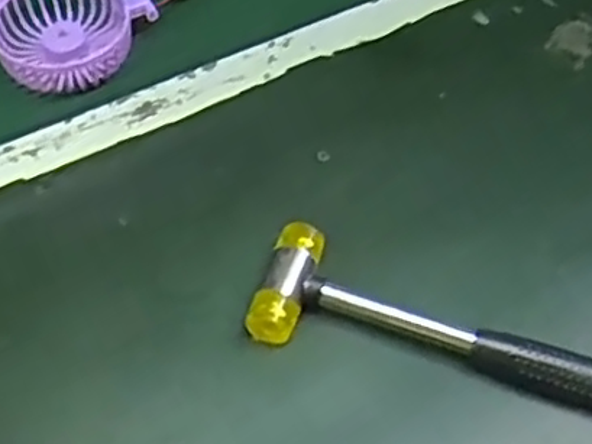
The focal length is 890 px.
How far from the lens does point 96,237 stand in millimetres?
486

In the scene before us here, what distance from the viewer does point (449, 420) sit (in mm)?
429

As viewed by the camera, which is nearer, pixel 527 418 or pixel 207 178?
pixel 527 418

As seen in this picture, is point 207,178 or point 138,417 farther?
point 207,178

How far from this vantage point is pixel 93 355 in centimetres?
45.5

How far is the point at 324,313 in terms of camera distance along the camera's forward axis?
457 mm

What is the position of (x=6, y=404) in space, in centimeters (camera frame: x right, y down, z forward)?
(-14.7, 9.2, 45.1)

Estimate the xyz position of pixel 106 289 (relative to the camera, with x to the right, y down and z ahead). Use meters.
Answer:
(-0.100, 0.036, 0.471)

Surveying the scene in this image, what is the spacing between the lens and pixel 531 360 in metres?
0.437

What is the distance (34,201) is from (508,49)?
12.52 inches

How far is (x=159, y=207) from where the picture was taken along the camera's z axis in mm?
502

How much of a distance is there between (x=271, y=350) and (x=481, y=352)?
0.342 ft

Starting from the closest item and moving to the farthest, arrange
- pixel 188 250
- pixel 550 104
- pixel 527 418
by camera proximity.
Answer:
pixel 527 418
pixel 188 250
pixel 550 104

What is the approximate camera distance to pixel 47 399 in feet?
1.477

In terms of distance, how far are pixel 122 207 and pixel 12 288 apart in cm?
7.4

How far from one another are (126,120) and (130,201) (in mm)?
68

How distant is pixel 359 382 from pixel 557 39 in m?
0.289

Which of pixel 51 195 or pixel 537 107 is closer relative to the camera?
pixel 51 195

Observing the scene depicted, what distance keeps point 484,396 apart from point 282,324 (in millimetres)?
105

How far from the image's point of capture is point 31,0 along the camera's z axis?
23.43 inches

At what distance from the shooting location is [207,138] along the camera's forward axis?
0.534 metres

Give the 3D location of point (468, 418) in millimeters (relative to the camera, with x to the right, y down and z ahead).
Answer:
(83, 95, 430)

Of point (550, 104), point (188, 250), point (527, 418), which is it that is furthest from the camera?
point (550, 104)
